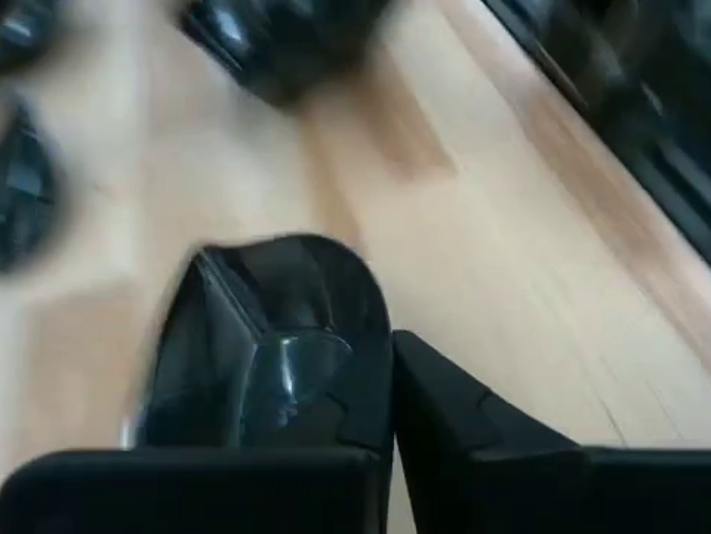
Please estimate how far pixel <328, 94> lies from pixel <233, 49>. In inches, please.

The distance separating pixel <328, 94> and pixel <233, 49> is roughly 2.0 in.

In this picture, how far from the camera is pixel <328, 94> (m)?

Seen from the camera, pixel <328, 94> lies at a depth of 0.222 m.

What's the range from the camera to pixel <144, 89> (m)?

Pixel <144, 89> lies at roughly 0.249 m from the camera.

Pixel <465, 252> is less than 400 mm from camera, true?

Yes.

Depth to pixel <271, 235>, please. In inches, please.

In this image, the depth of pixel <271, 235> is roughly 7.2 in.

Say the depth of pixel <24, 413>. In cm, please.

The z-distance from the camera to pixel <24, 413> is 15.8 cm.

